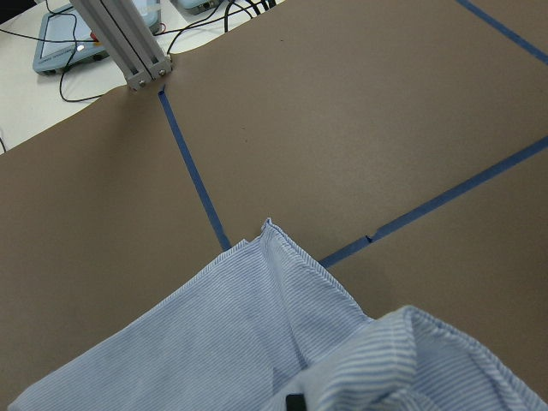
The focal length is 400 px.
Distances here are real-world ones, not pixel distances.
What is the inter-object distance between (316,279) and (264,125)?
0.702 feet

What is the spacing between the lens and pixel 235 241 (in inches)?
16.19

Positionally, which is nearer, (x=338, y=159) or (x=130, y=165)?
(x=338, y=159)

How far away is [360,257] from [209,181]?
198mm

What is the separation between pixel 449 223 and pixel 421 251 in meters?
0.038

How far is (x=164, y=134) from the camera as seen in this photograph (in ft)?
1.708

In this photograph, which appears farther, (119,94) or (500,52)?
(119,94)

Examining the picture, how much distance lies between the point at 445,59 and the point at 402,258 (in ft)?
0.834

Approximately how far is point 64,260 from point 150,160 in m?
0.155

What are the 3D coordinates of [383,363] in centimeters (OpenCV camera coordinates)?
(4.7, 6.9, 17.2)

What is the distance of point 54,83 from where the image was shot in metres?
0.846

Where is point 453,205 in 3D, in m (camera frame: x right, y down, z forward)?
(0.166, 0.002, 0.368)

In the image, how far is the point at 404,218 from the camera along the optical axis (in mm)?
375

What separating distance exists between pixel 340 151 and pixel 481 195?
0.481ft

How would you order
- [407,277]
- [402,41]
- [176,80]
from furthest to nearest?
[176,80] → [402,41] → [407,277]

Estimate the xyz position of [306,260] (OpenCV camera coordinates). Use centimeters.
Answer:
(2.9, 5.3, 36.8)

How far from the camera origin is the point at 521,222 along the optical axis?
344 millimetres

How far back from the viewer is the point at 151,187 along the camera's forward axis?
1.575ft

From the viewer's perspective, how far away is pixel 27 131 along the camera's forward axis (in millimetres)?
788

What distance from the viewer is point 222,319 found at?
36.6cm

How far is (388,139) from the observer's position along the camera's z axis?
0.425 m

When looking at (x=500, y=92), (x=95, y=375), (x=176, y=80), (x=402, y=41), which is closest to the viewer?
(x=95, y=375)

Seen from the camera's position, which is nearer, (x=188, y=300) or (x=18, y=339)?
(x=188, y=300)
